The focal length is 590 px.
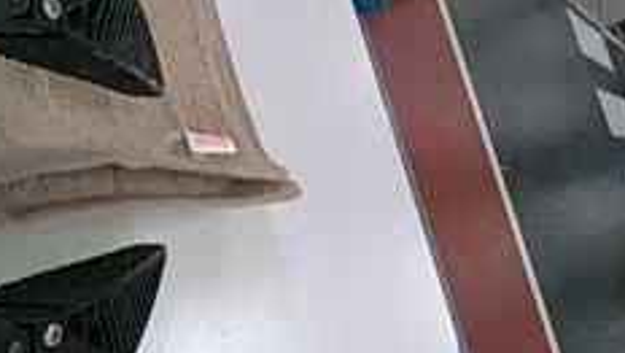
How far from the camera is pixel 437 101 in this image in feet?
8.609

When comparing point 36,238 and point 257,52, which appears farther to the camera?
point 257,52

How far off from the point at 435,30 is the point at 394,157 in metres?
2.588

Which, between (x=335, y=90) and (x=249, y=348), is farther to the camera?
(x=335, y=90)

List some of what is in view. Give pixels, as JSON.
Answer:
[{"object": "towel", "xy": [79, 130]}]

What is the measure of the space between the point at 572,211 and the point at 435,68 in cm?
178.7

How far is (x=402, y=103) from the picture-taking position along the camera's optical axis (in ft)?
7.668

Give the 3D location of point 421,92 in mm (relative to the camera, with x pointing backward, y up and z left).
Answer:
(-2510, 364, -478)

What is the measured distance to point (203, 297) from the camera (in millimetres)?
282

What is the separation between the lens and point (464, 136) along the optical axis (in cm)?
274.4

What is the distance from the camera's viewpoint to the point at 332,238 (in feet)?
1.212

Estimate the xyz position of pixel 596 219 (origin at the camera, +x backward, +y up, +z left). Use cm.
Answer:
(-431.7, -33.4, -219.2)

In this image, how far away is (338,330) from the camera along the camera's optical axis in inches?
13.58

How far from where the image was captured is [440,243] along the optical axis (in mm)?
2214

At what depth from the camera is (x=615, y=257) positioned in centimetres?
441.6

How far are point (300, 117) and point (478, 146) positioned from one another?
2.606 meters

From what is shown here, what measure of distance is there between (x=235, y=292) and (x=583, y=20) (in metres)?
7.630

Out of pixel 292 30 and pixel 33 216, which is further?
pixel 292 30
